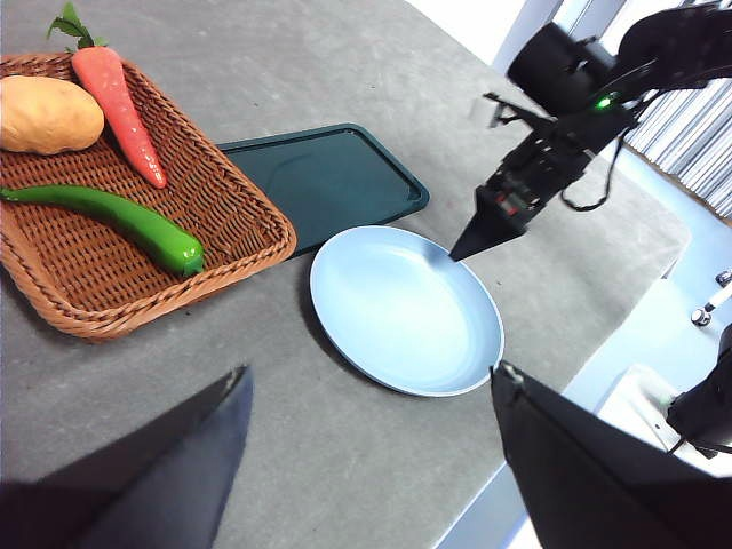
If a vertical line through the gripper splits the frame and I delete the piece lacking the yellow-orange fruit located at (47,116), is it the right or left piece that gets deleted?
right

After the wrist spins the camera 360 degrees about its viewing axis, where does the red-orange fruit located at (120,104) appear, right or left?
left

